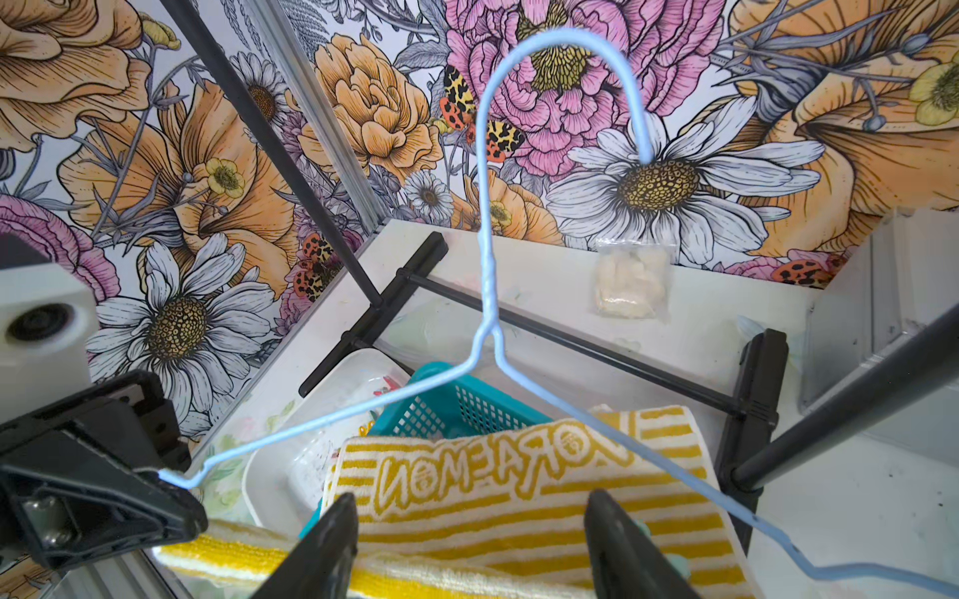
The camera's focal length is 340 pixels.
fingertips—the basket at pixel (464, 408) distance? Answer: About 35.9 cm.
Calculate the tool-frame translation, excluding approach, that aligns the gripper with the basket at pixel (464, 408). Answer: Left 1.1 cm, down 21.9 cm.
